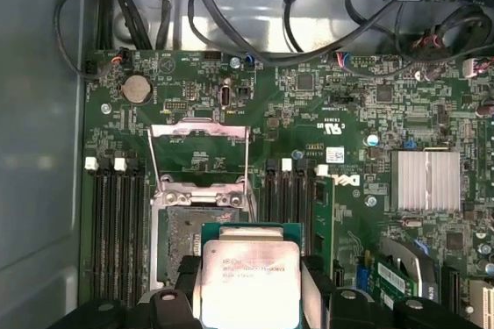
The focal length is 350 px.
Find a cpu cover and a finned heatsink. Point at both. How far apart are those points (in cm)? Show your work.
Cpu cover: pixel (197, 151), depth ≈ 25.4 cm
Finned heatsink: pixel (427, 179), depth ≈ 24.1 cm
Offset in the image plane ≈ 16.2 cm
Depth offset = 25.4 - 24.1 = 1.3 cm
Distance = √(offset in the image plane² + depth offset²) = √(16.2² + 1.3²) = 16.3 cm
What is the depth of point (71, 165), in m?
0.244
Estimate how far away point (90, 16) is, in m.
0.264
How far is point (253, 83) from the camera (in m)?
0.256
